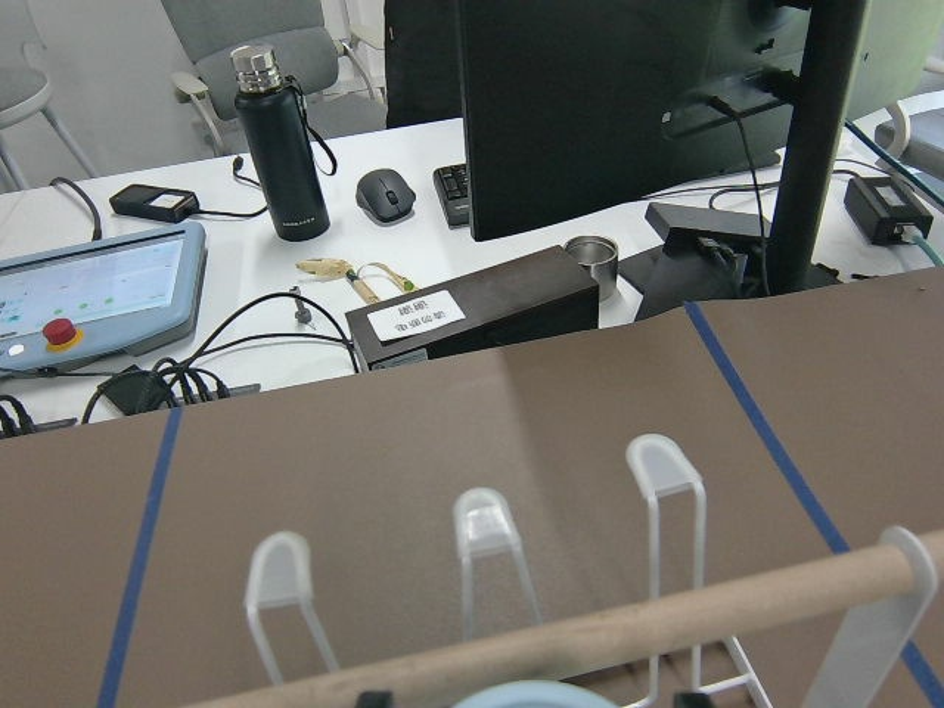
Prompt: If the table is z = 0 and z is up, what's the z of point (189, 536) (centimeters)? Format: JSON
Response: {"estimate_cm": 0.0}

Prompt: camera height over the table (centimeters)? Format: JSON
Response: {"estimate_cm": 34.8}

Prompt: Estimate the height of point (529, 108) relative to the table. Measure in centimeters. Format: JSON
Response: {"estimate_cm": 13.9}

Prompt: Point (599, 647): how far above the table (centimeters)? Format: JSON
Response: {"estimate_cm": 17.3}

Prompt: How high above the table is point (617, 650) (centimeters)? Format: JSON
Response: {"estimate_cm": 17.1}

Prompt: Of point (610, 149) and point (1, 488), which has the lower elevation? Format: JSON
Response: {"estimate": "point (1, 488)"}

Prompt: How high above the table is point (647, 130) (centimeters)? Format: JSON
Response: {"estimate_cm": 9.3}

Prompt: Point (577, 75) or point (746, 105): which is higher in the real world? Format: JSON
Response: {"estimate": "point (577, 75)"}

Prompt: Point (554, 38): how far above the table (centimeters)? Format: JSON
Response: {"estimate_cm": 18.6}

